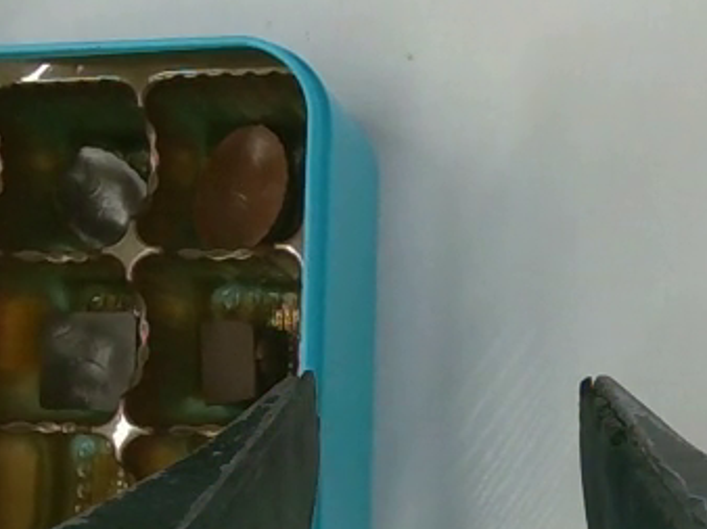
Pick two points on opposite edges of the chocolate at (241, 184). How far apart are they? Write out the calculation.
Actual size ≈ 3.2 cm
Edges: (241, 128), (241, 247)
Apparent size = 247 - 128 = 119 px
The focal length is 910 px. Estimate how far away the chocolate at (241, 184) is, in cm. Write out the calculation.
Distance from the camera = focal length · actual size / apparent size = 910 · 3.2 / 119 = 24.5 cm
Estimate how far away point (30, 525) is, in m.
0.238
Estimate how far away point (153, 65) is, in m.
0.219
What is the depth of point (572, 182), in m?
0.256
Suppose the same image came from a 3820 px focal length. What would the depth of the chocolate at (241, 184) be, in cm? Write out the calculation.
Distance from the camera = focal length · actual size / apparent size = 3820 · 3.2 / 119 = 102.7 cm
